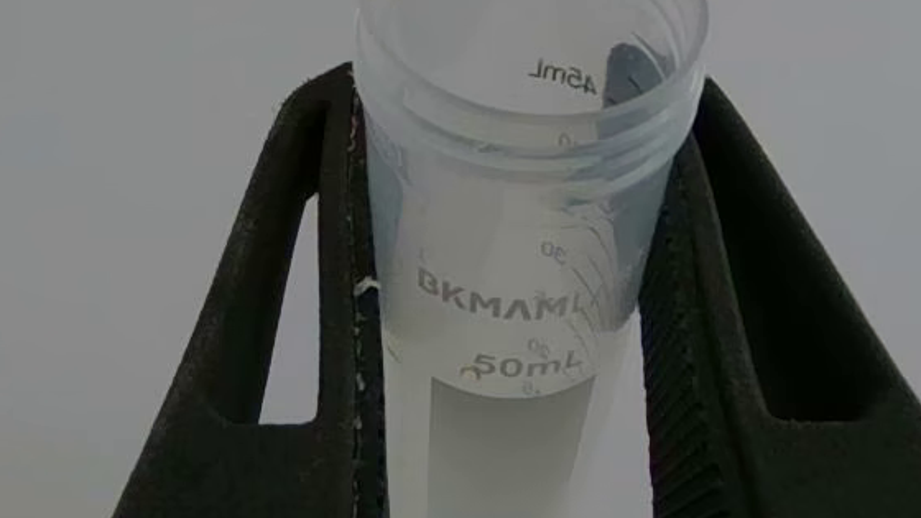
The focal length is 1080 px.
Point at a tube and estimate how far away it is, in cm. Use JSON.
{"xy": [528, 28], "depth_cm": 16.1}
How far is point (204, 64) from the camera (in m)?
0.34
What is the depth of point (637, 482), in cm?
31.8
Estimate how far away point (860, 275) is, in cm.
32.7
